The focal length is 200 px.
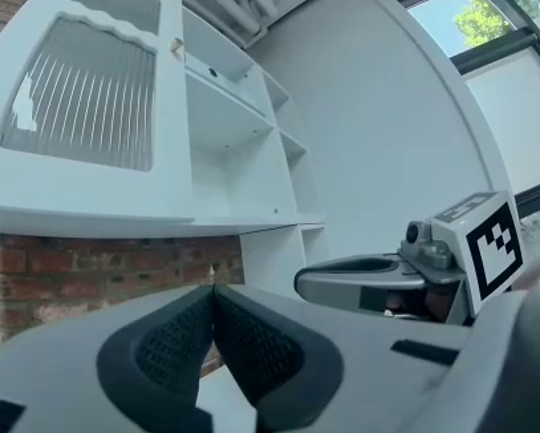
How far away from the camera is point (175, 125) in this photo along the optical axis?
0.888 feet

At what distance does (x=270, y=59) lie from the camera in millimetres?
1353

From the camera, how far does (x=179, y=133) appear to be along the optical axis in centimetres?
27.6

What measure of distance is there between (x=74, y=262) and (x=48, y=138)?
374 mm

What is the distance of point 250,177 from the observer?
72.4 centimetres

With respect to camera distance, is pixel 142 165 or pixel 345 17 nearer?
pixel 142 165

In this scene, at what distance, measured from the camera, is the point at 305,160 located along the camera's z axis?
0.97 m

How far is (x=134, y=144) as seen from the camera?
21.4 centimetres

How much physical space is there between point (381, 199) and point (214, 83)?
0.97 metres

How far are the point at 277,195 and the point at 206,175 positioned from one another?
0.27 metres

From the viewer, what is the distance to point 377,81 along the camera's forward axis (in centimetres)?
100.5

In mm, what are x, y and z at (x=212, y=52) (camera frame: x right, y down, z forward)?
(-193, -653, 615)

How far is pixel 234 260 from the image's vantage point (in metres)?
0.84

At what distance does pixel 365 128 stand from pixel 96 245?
4.337ft

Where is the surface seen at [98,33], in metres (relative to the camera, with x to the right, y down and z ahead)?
(-0.263, -0.300, 0.164)

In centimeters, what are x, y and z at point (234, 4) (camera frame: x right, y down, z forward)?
(-13.8, -138.4, 88.1)

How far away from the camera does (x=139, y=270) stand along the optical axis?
490 millimetres

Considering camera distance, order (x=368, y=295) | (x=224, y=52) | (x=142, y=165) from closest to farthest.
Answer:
(x=368, y=295) < (x=142, y=165) < (x=224, y=52)

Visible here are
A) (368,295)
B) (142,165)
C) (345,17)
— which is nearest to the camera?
(368,295)

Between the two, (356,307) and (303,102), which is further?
(303,102)

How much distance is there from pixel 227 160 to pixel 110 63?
59.0 centimetres

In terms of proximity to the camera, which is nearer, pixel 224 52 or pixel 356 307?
pixel 356 307

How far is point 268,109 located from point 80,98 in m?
0.65
